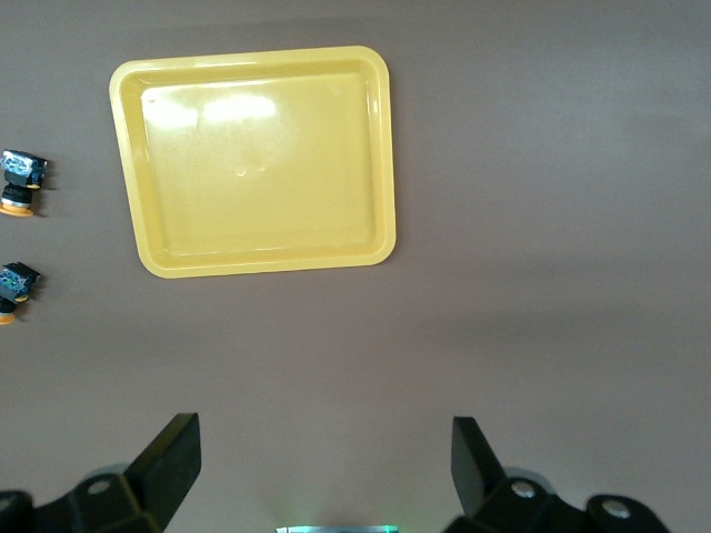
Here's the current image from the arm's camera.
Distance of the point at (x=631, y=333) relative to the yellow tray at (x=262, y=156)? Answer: 57.7 cm.
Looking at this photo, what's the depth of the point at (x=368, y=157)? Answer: 55.8 cm.
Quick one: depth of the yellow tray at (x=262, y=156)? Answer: 55.5 cm.
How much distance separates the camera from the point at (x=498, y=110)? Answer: 54.7 cm.
